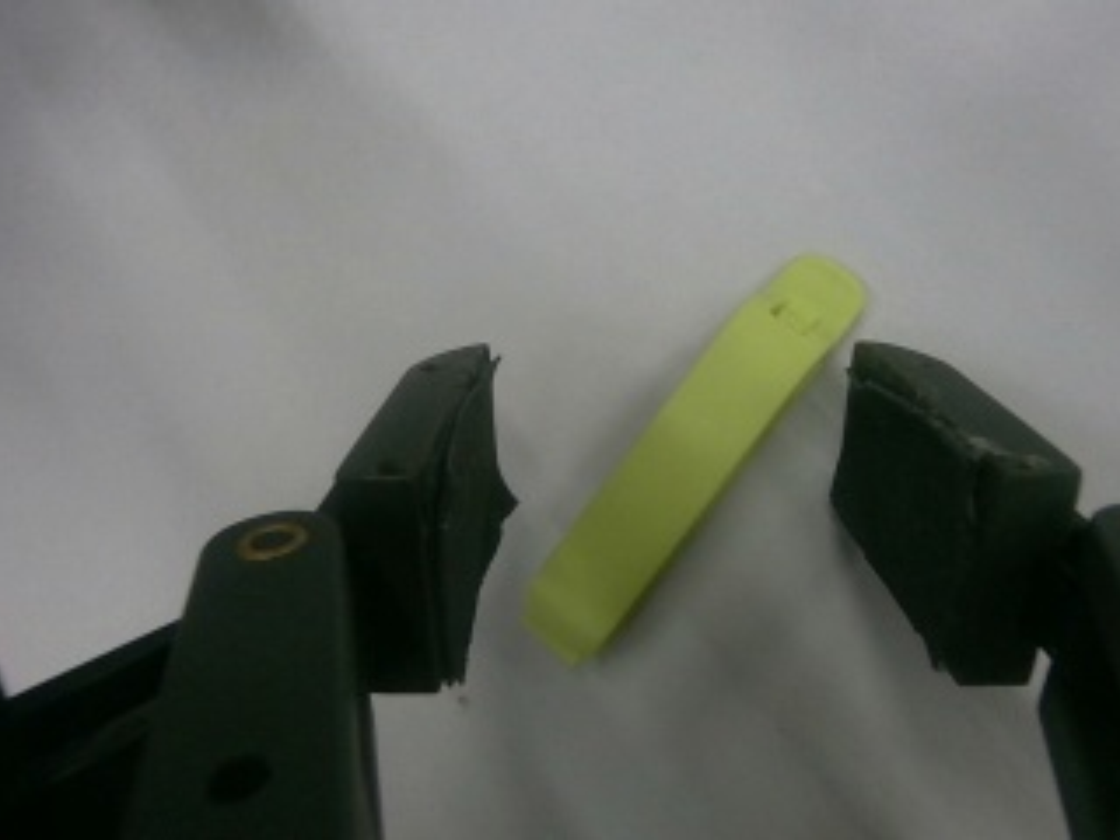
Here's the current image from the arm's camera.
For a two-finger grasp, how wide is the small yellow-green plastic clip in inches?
0.5in.
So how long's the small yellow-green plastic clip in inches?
2.6in.
